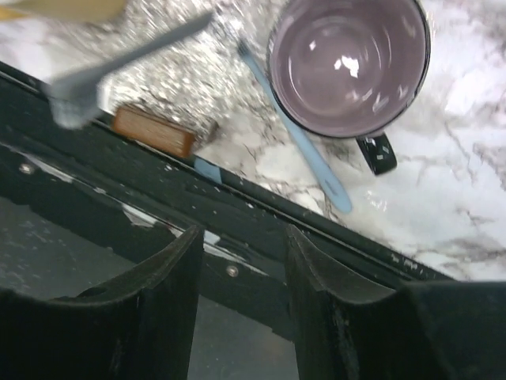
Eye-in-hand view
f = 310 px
Question: Sighting down the gripper, is the toothbrush @ x=329, y=182 within 50 mm of that line? True or false?
Answer: False.

